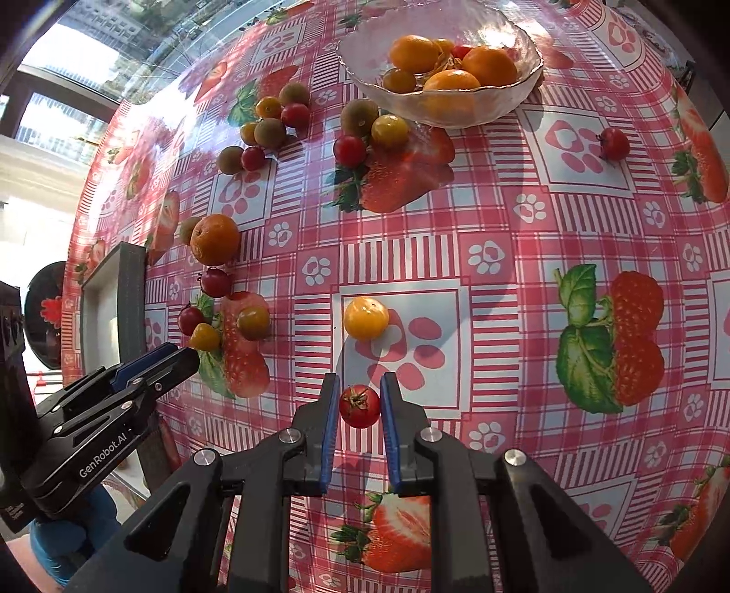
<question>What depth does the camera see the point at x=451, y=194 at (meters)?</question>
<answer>The point at x=451, y=194 is at a depth of 0.143 meters.</answer>
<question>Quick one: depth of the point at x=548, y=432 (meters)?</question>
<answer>Measured from the camera, the point at x=548, y=432 is 0.114 meters away.</answer>
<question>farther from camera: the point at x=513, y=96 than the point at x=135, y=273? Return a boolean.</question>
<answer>False</answer>
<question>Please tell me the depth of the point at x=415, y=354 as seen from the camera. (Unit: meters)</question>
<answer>Looking through the camera, the point at x=415, y=354 is about 0.144 meters away.</answer>
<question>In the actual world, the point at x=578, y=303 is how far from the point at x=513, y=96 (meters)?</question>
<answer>Going straight from the point at x=578, y=303 to the point at x=513, y=96 covers 0.115 meters.</answer>
